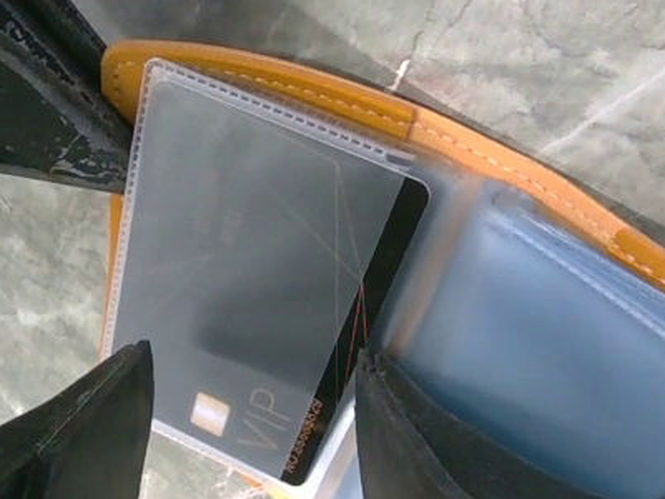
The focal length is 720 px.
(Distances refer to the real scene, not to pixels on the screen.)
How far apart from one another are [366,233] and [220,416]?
0.059m

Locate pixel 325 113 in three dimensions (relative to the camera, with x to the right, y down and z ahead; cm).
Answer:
(-0.2, -2.5, 13.3)

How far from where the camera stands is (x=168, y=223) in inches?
5.66

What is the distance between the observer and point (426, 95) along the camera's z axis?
0.439 feet

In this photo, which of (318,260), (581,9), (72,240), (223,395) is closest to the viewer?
(581,9)

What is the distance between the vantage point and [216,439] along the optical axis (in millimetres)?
165

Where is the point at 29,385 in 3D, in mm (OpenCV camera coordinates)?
(-101, 45, 231)

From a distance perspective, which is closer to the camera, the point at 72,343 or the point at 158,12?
the point at 158,12

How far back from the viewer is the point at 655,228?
120 mm

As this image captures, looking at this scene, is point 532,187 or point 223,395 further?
point 223,395

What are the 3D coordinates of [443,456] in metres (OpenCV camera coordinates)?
(0.013, 0.025, 0.088)

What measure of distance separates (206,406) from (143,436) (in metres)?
0.029

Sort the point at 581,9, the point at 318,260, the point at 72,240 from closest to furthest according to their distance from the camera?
the point at 581,9 → the point at 318,260 → the point at 72,240

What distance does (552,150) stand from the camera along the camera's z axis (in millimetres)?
125

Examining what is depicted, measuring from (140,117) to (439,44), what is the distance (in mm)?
56

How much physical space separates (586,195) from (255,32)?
0.073m

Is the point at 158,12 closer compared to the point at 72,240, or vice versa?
the point at 158,12

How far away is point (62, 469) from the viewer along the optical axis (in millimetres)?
84

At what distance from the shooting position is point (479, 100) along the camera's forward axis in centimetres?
12.9

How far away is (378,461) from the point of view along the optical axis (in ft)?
0.356

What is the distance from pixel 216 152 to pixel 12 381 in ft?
0.485

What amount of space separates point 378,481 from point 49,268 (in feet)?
0.453

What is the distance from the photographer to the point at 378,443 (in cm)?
10.9
